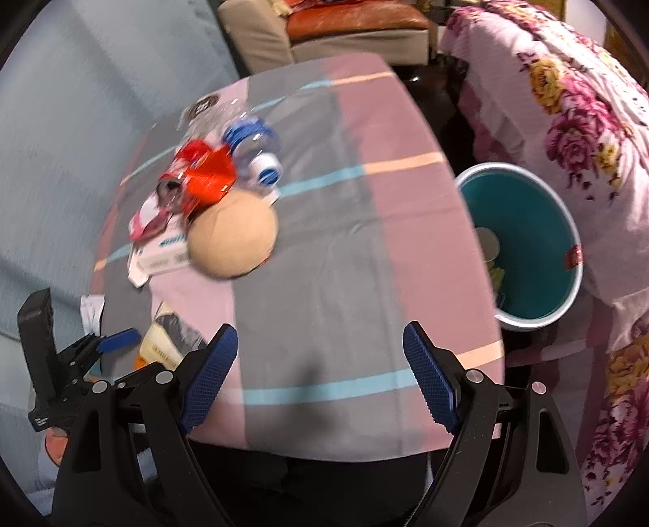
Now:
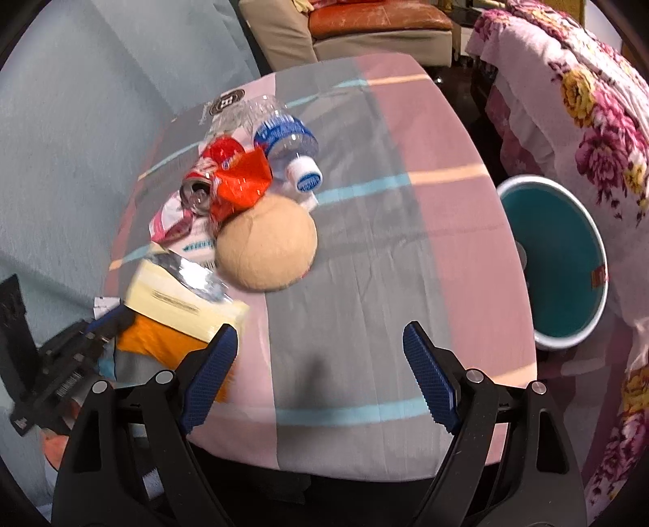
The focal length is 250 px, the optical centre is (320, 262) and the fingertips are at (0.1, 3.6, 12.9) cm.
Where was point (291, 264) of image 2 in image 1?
[252, 252]
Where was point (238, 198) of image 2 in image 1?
[205, 194]
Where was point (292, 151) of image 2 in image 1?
[255, 149]
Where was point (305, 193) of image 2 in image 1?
[267, 187]
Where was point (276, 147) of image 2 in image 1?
[240, 146]
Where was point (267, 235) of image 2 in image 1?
[229, 226]
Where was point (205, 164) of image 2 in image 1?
[177, 165]
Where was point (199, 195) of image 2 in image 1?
[173, 194]
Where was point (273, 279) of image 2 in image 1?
[236, 266]
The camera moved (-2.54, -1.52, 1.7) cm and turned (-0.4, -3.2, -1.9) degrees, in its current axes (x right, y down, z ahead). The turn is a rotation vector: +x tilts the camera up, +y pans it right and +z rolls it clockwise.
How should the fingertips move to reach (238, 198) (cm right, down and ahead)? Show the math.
In image 1: (205, 194)
Lens distortion: too large to triangulate
Estimated depth ≈ 20.8 cm
Right of the camera ≈ -7.3 cm
Down from the camera ≈ -5.6 cm
From the fingertips = (right, down, depth) − fingertips = (-7.3, -5.6, 20.8) − (0.1, 3.6, 12.9) = (-7.4, -9.2, 7.9) cm
Between the fingers? no
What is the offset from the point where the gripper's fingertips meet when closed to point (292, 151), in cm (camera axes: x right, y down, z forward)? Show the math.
In image 1: (255, 149)
Lens distortion: too large to triangulate
Estimated depth ≈ 23.1 cm
Right of the camera ≈ -2.8 cm
Down from the camera ≈ -11.0 cm
From the fingertips = (right, down, depth) − fingertips = (-2.8, -11.0, 23.1) − (0.1, 3.6, 12.9) = (-2.9, -14.6, 10.2) cm
Between the fingers? no
